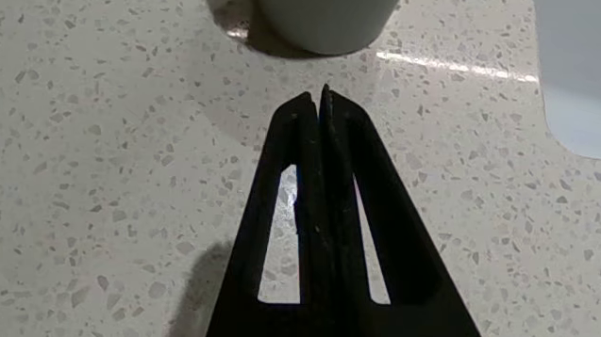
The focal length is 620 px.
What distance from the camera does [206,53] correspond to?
25.9 cm

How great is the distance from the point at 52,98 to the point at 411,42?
0.512ft

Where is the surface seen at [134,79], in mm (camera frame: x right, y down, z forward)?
(-69, -37, 249)

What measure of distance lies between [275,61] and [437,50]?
0.074 metres

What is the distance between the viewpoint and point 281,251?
0.750 ft

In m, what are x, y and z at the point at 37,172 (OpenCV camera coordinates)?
(-0.101, 0.002, 0.228)

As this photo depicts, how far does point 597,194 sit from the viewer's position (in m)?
0.258

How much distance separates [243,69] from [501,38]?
0.120 metres

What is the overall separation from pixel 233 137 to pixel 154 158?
1.28 inches

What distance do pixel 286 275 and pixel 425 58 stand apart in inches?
4.61

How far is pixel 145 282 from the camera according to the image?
0.717ft

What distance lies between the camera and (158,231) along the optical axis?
0.742 ft

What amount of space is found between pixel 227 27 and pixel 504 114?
0.411 ft

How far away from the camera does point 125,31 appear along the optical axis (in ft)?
0.843

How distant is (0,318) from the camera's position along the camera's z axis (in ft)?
0.679

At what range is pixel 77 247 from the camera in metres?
0.220

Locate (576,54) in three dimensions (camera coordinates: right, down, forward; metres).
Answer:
(0.206, -0.086, 0.467)

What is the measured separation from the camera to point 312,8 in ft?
0.771
